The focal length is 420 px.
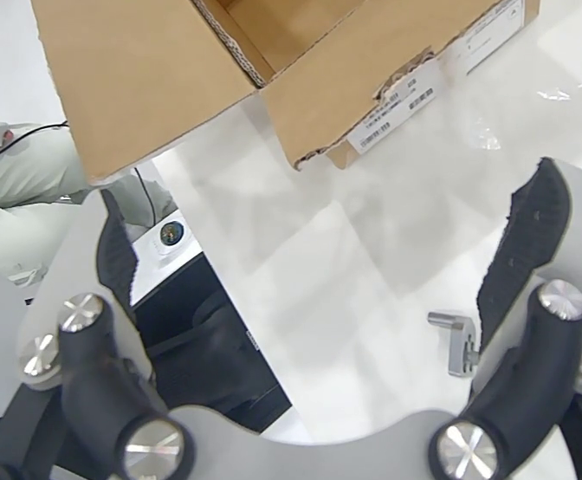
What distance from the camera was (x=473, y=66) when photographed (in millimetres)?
344

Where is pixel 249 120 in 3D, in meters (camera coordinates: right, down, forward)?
(-0.053, -0.136, 0.470)

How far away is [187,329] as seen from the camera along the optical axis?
2.699 feet

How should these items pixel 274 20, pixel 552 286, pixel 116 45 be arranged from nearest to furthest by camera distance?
1. pixel 552 286
2. pixel 116 45
3. pixel 274 20

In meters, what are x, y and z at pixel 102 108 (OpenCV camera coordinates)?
(-0.132, -0.089, 0.281)

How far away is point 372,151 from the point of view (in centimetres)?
39.0

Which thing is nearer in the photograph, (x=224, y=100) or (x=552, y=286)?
(x=552, y=286)

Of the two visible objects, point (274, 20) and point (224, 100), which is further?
point (274, 20)

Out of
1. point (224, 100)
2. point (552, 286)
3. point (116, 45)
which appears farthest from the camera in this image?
point (116, 45)

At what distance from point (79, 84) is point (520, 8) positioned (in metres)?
0.355

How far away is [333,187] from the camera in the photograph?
15.91 inches

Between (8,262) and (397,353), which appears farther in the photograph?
(8,262)

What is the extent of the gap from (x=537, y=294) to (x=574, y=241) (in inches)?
0.58

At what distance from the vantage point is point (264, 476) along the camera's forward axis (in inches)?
2.39

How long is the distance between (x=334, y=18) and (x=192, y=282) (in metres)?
0.517

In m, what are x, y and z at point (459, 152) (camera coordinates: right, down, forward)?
(0.147, -0.075, 0.350)

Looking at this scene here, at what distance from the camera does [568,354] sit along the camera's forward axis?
0.232 feet

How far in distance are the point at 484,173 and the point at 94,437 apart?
34.0 cm

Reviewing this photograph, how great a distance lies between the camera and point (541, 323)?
74 mm

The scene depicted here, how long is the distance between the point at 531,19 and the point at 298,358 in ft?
1.226

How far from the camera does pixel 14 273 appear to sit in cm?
79.0

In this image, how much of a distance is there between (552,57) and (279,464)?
15.58 inches

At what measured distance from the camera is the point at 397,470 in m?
0.059
